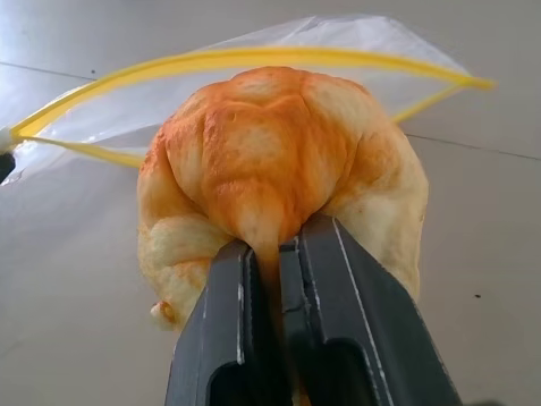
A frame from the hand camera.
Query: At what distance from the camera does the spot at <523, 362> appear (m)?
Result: 0.132 meters.
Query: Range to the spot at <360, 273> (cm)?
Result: 7.0 centimeters.
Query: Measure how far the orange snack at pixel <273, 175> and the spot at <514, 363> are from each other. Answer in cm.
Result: 9.7 centimeters.
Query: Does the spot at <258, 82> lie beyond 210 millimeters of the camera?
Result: Nope.
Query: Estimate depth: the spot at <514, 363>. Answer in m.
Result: 0.132 meters.
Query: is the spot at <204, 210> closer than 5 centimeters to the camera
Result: Nope.
